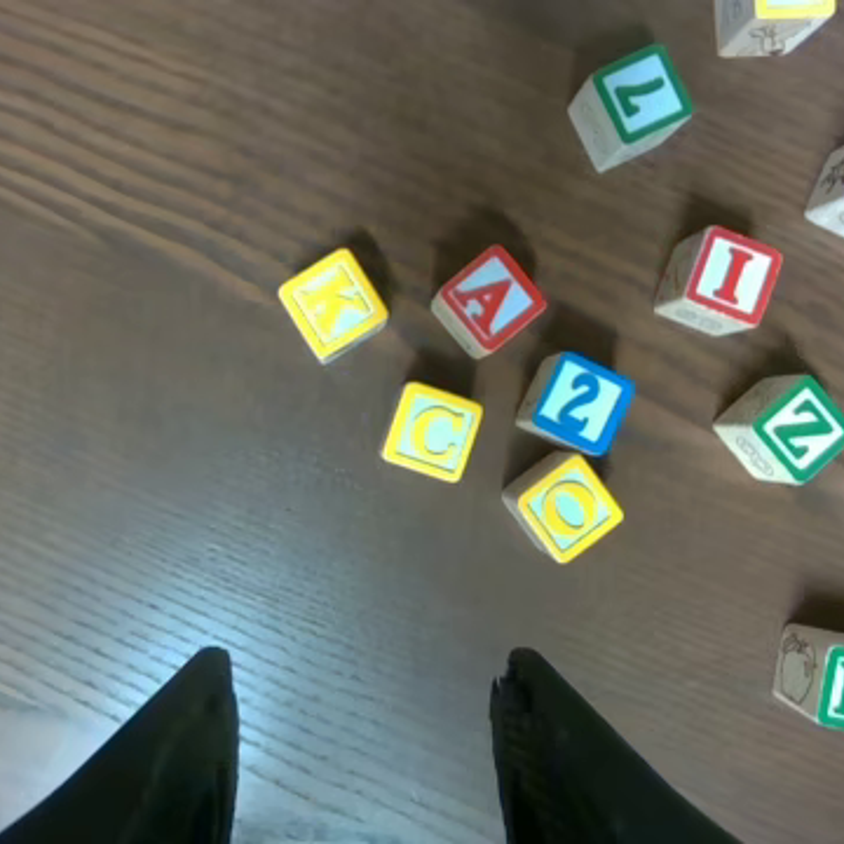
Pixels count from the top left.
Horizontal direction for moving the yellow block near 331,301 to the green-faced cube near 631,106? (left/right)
right

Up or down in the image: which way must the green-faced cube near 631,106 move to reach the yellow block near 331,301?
down

